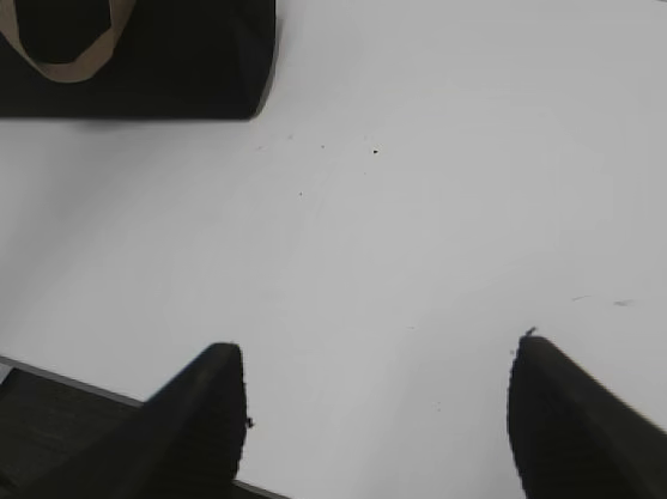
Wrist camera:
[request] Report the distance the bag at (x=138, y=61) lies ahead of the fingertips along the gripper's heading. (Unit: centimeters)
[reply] Still 38.2 centimeters.
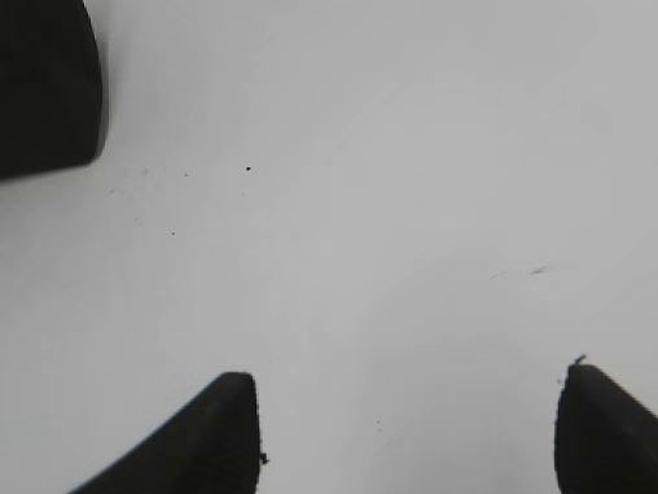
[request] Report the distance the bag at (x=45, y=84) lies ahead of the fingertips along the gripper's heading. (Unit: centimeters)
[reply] Still 33.6 centimeters.
